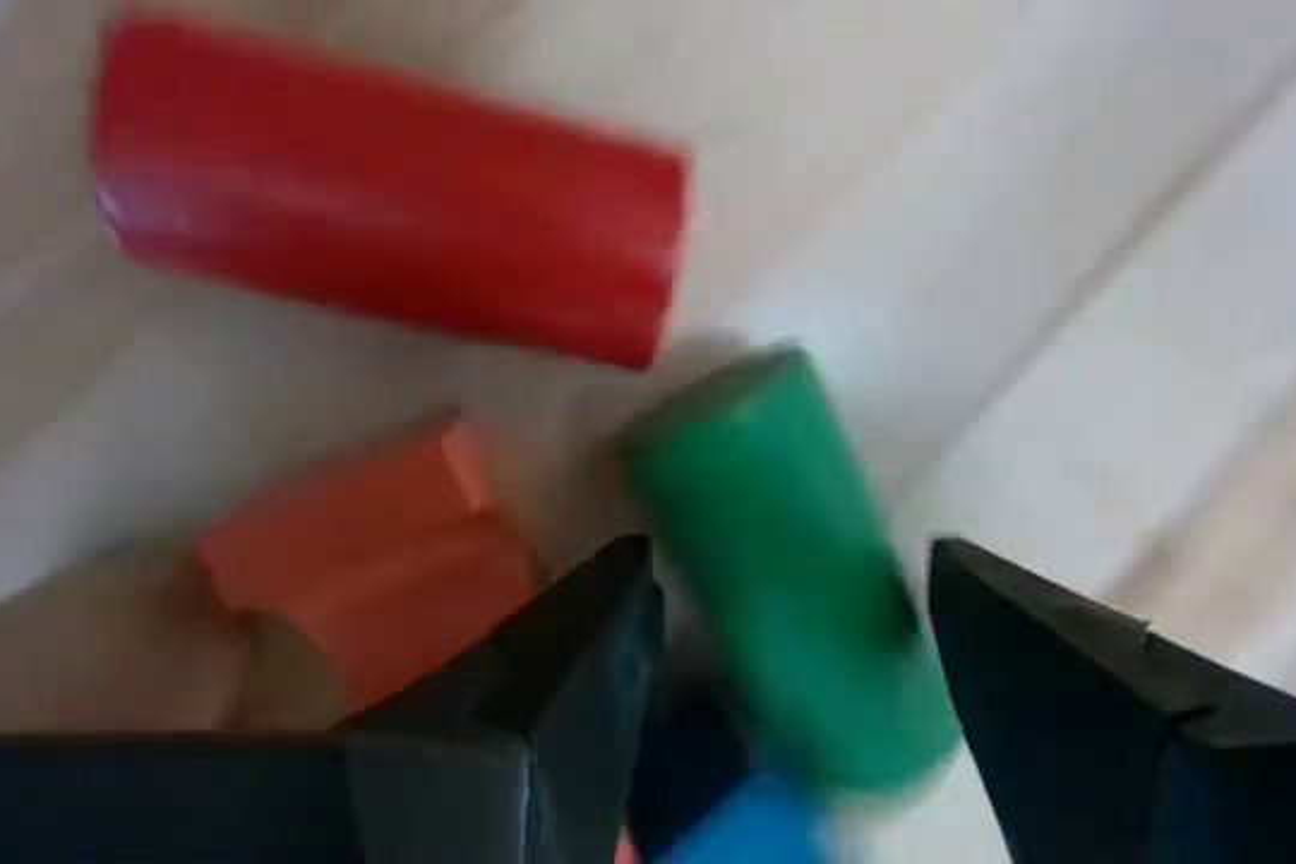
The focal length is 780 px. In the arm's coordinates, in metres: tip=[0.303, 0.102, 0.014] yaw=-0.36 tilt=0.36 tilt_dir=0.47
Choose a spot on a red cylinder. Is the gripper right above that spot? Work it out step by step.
Red cylinder: at (313, 178)
Where the gripper would land: (797, 572)
Error right in the picture ≈ -0.058 m
Error up in the picture ≈ 0.049 m
Picture right, in the arm's axes = (cos(yaw), sin(yaw)) = (cos(-0.36), sin(-0.36)) = (0.936, -0.352)
Picture up, in the arm's axes = (-sin(yaw), cos(yaw)) = (0.352, 0.936)
Move = error right × picture right + error up × picture up = -0.058 × (0.936, -0.352) + 0.049 × (0.352, 0.936) = (-0.037, 0.066) m
New position = tip + move = (0.303, 0.102) + (-0.037, 0.066) = (0.266, 0.168) m
Distance to move = √((-0.037)² + 0.066²) = 0.076 m
Lined up (within 0.02 m)? 0.076 ≥ 0.02, so no
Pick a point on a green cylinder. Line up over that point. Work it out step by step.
Green cylinder: at (740, 457)
Where the gripper would land: (797, 572)
Error right in the picture ≈ -0.011 m
Error up in the picture ≈ 0.017 m
Picture right, in the arm's axes = (cos(yaw), sin(yaw)) = (cos(-0.36), sin(-0.36)) = (0.936, -0.352)
Picture up, in the arm's axes = (-sin(yaw), cos(yaw)) = (0.352, 0.936)
Move = error right × picture right + error up × picture up = -0.011 × (0.936, -0.352) + 0.017 × (0.352, 0.936) = (-0.004, 0.020) m
New position = tip + move = (0.303, 0.102) + (-0.004, 0.020) = (0.299, 0.122) m
Distance to move = √((-0.004)² + 0.020²) = 0.02040 m
Lined up before the move (within 0.02 m)? 0.02040 ≥ 0.02, so no
